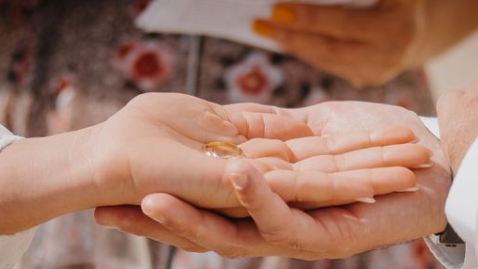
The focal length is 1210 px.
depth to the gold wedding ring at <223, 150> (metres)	0.632
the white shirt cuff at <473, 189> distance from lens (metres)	0.575
